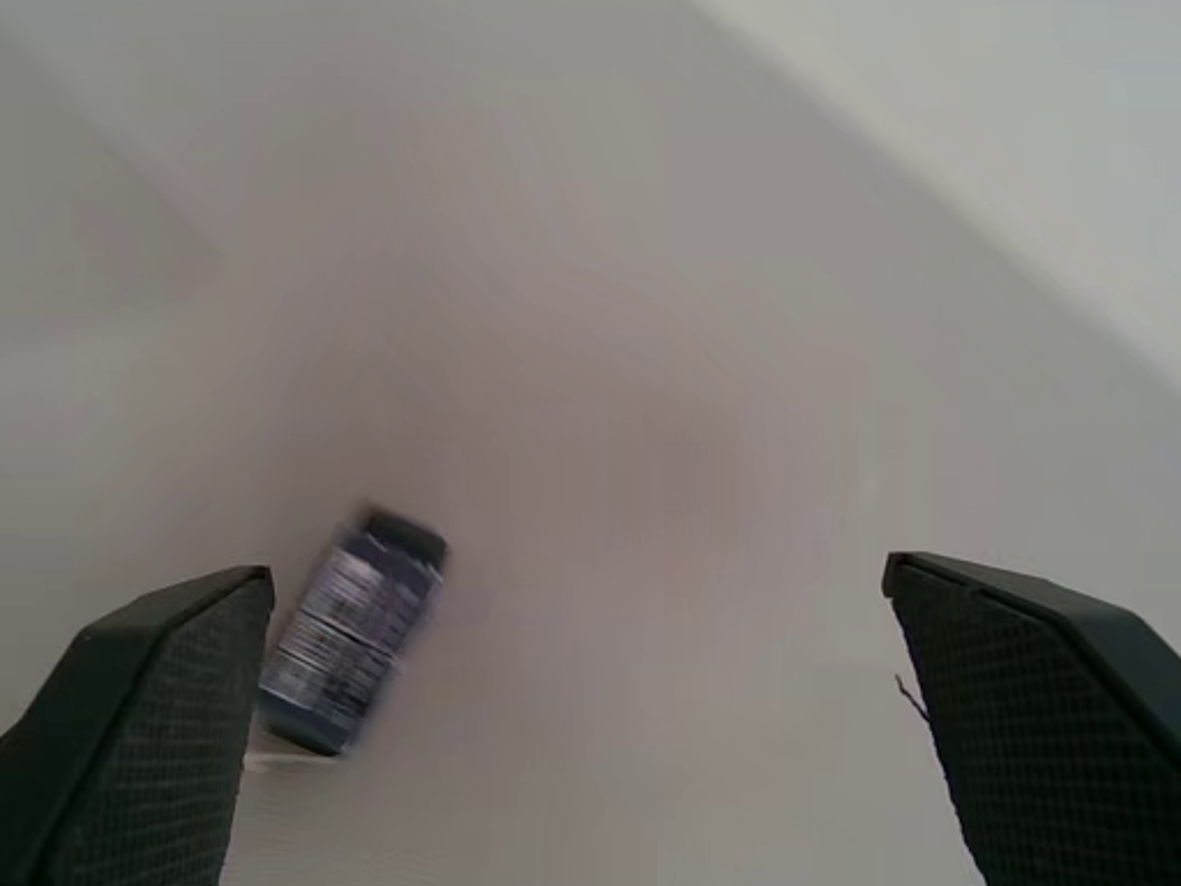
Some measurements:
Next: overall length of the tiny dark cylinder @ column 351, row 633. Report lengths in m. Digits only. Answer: 0.032
